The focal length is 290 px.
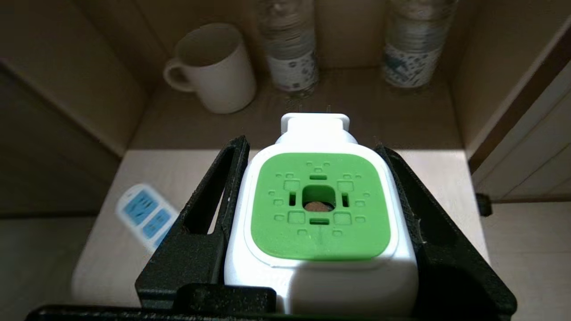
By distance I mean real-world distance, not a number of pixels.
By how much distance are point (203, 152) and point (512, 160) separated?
844 millimetres

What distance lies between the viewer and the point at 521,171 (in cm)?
84.9

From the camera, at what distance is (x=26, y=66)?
0.996ft

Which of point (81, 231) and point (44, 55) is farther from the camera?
point (81, 231)

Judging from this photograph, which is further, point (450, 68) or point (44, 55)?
point (450, 68)

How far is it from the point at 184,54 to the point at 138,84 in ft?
0.433

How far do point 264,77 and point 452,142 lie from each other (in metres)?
0.291

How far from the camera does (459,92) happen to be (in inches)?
14.44

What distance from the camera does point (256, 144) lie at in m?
0.406

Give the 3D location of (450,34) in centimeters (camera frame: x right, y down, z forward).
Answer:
(20.7, -16.1, 36.0)

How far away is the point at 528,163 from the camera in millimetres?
805

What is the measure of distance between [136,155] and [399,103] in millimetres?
394

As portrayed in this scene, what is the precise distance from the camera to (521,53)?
237 mm

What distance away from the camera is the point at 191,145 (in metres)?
0.426

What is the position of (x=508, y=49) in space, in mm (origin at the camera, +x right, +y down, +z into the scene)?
(199, -101, 255)

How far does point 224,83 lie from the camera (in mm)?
395

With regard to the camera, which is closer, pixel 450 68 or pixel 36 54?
pixel 36 54
